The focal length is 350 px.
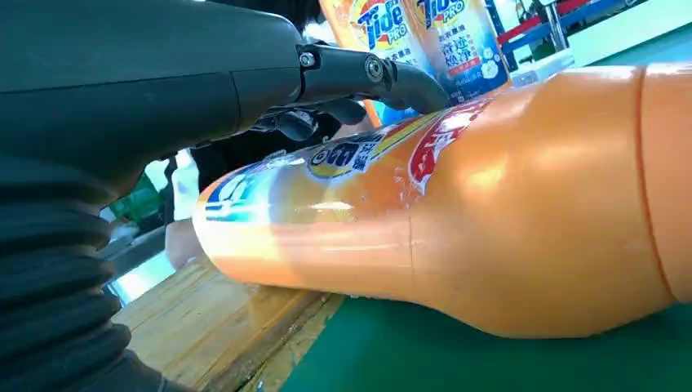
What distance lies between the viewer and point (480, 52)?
16.18 inches

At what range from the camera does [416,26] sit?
403mm

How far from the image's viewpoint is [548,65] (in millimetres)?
582

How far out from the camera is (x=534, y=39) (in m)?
2.081

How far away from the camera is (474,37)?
40.8cm

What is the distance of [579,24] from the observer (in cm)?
199.5
